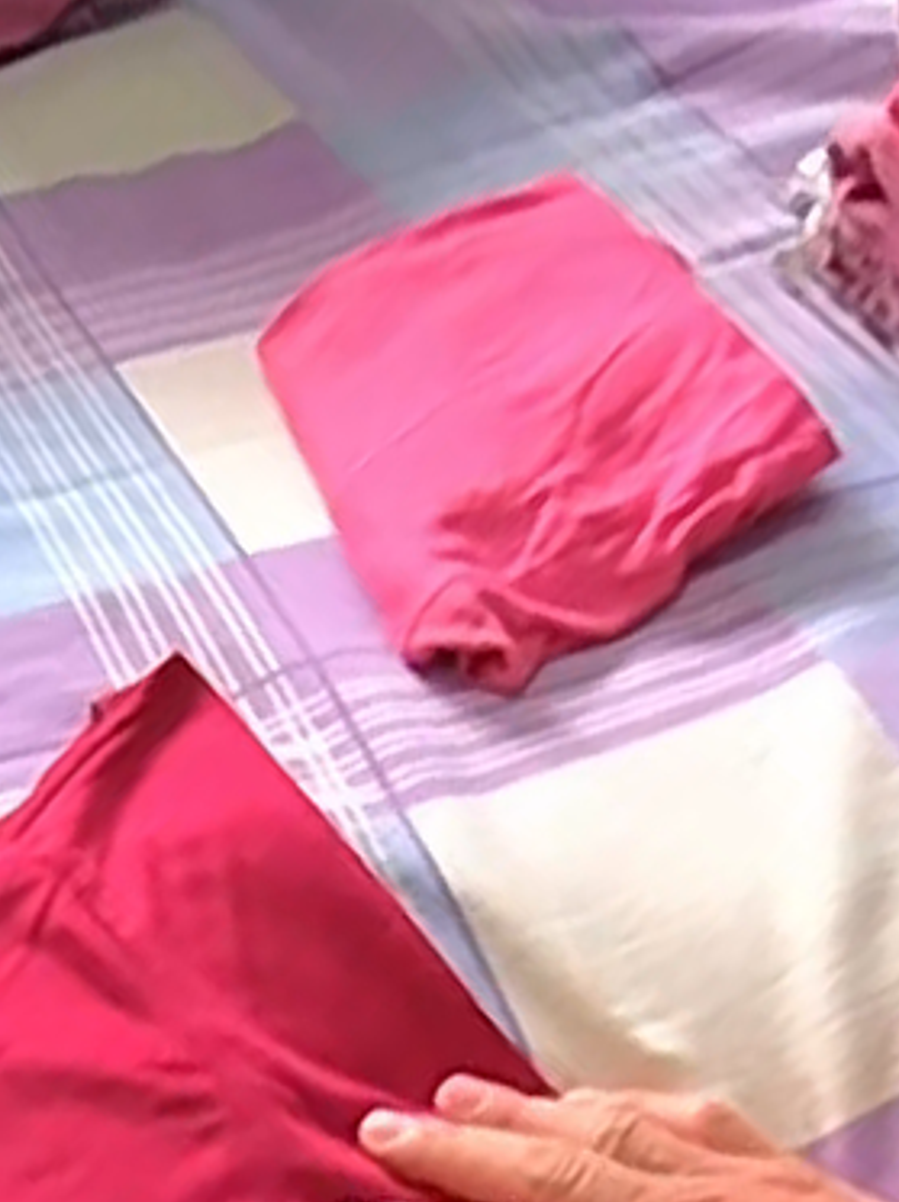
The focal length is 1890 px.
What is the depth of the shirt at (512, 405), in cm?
71.8
